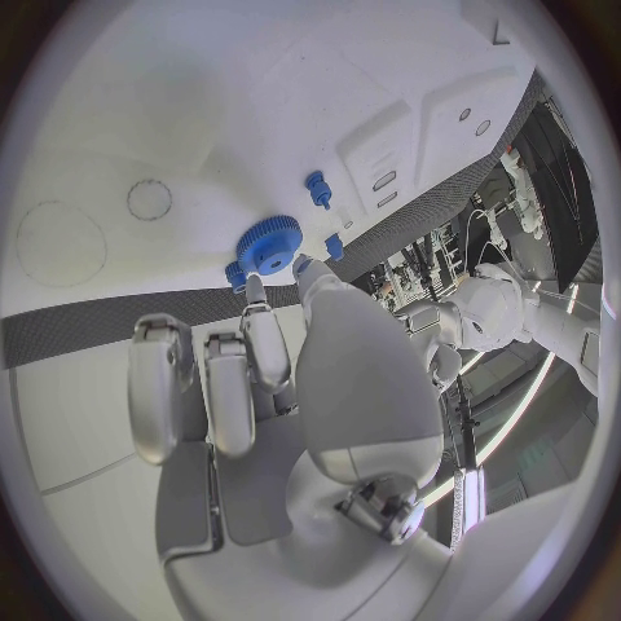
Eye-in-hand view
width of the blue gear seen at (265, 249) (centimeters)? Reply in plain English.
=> About 5.8 cm across.
